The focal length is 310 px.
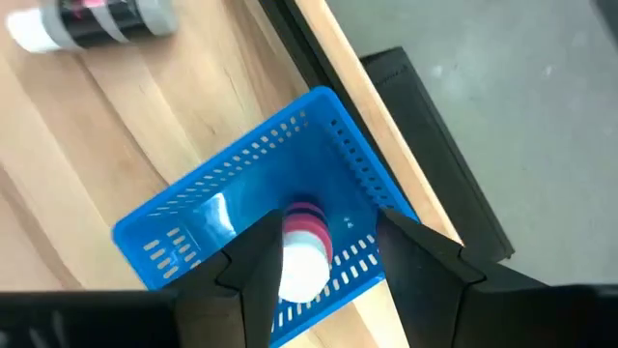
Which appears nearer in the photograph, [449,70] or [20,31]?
[20,31]

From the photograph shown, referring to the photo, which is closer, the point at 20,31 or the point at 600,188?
the point at 20,31

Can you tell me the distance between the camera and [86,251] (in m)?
0.238

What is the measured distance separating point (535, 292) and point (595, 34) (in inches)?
60.10

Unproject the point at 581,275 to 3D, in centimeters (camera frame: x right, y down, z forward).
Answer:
(99.7, 37.7, 112.8)

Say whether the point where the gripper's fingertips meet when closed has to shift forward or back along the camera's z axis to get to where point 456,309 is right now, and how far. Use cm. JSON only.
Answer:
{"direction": "back", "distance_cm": 4.3}

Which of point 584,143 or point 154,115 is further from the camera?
point 584,143

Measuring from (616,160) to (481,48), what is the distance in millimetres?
638

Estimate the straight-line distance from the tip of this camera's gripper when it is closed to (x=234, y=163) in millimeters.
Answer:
113

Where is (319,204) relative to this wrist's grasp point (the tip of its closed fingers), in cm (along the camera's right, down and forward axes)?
(-0.2, 0.6, 12.7)

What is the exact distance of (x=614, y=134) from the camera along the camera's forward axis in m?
1.116

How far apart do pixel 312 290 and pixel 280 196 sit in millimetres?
107

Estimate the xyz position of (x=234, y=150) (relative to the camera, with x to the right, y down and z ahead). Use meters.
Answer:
(-0.041, -0.012, 0.179)

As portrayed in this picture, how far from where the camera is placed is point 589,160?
1.117 m

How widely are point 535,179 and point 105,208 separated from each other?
1.307 meters

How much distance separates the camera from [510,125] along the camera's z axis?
3.619 feet

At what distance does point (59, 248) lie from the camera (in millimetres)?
238

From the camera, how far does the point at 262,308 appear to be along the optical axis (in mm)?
73

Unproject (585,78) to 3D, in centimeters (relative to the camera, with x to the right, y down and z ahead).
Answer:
(99.1, -33.1, 110.6)

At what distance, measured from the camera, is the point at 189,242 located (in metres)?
0.231

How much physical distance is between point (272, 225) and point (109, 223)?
8.07 inches

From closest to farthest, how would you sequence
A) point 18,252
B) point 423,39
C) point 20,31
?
1. point 20,31
2. point 18,252
3. point 423,39

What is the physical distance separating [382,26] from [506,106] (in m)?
0.519

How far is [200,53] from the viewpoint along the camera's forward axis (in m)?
0.234

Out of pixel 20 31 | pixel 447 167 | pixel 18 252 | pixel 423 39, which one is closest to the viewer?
pixel 20 31

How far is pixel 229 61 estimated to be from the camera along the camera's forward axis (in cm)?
23.5

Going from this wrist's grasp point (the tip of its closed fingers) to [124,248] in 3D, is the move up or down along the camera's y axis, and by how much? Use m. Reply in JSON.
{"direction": "down", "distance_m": 0.026}
